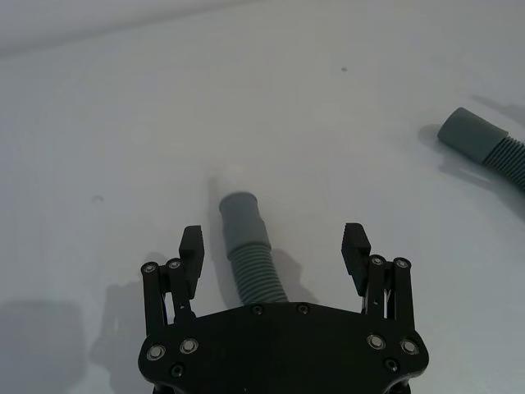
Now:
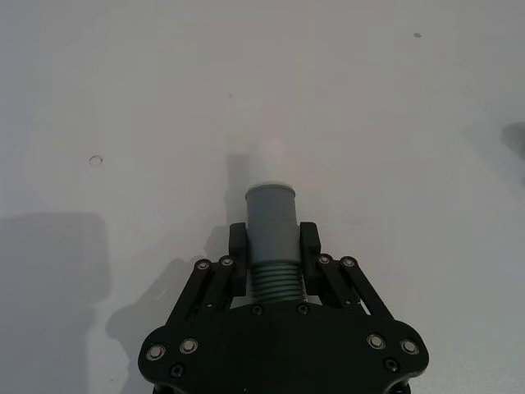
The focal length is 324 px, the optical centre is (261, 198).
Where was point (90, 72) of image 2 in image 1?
[86, 131]
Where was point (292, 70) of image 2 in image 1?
[244, 110]
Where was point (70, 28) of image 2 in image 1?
[66, 100]
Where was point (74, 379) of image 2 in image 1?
[102, 359]
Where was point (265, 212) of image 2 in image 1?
[233, 212]
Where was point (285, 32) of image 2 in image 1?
[235, 82]
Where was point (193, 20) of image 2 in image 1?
[162, 82]
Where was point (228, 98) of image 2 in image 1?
[197, 137]
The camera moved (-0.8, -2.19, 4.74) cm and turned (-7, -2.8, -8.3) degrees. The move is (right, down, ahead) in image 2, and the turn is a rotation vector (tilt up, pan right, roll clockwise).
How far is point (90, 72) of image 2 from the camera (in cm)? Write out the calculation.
In image 1: (86, 131)
Lens distortion: small
With the camera's turn undone = (86, 131) rotated by (7, 2.8, 8.3) degrees = (114, 67)
Parallax in x = 114 − 90 = 24 px
Pixels from centre = 114 − 261 = -147 px
Depth = (focal length × move right − pixels from centre × move ahead) / parallax = (324 × (-0.8) − (-147) × 4.74) / 24 = (-259.2 − (-696.78)) / 24 = 437.58 / 24 = 18.2 cm
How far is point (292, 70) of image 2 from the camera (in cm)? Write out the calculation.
In image 1: (244, 110)
Lens distortion: small
With the camera's turn undone = (244, 110) rotated by (7, 2.8, 8.3) degrees = (276, 66)
Parallax in x = 276 − 292 = -16 px
Pixels from centre = 276 − 261 = 15 px
Depth = (focal length × move right − pixels from centre × move ahead) / parallax = (324 × (-0.8) − 15 × 4.74) / (-16) = (-259.2 − 71.1) / (-16) = -330.3 / (-16) = 20.6 cm
